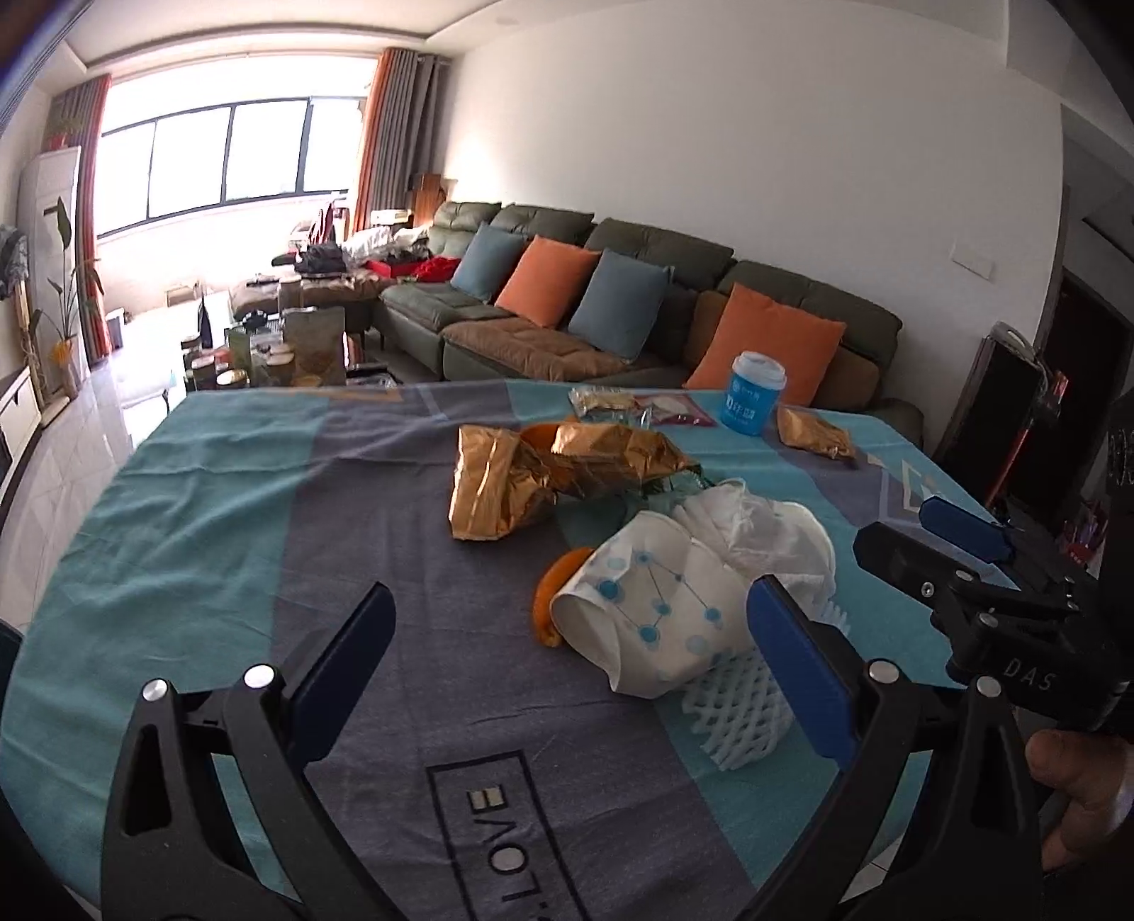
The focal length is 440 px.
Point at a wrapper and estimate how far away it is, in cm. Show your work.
Location: (509, 477)
Opposite edges: (454, 483), (666, 477)
Apparent span = √((666 - 454)² + (483 - 477)²) = 212 px
True span ≈ 12.5 cm
Depth = focal length × true span / apparent span = 440 × 12.5 / 212 = 25.9 cm
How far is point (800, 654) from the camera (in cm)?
7.7
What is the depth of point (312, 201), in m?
3.437
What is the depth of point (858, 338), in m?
1.155
